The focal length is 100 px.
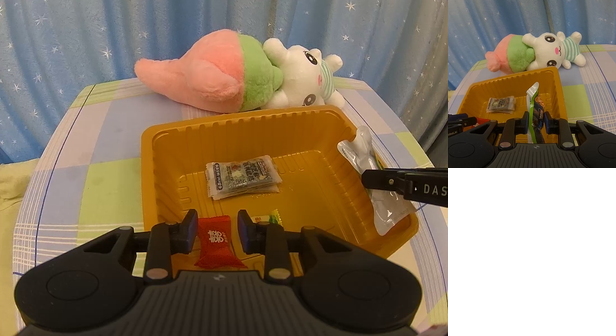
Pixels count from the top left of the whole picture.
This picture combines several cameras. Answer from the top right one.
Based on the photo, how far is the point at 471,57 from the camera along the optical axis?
25.82 inches

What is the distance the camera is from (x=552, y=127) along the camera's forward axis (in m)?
0.090

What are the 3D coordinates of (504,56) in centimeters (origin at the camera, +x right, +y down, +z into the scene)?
(-8.4, -8.3, 30.4)

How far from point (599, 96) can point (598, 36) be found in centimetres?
35.1

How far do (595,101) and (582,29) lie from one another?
0.400 metres

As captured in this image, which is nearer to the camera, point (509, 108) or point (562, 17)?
point (509, 108)

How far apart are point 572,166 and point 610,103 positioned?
24.2 centimetres

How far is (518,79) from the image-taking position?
273 millimetres

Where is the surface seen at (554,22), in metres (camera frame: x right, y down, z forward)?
(0.098, -0.280, 0.417)

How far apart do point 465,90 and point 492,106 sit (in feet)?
0.821

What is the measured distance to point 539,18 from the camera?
1.287ft

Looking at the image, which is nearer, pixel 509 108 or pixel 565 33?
pixel 509 108

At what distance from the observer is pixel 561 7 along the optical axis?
369 mm

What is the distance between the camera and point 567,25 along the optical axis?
0.452 meters

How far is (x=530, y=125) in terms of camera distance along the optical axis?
0.119 metres

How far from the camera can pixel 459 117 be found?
0.186 m

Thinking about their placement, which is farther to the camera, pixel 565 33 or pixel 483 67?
pixel 483 67
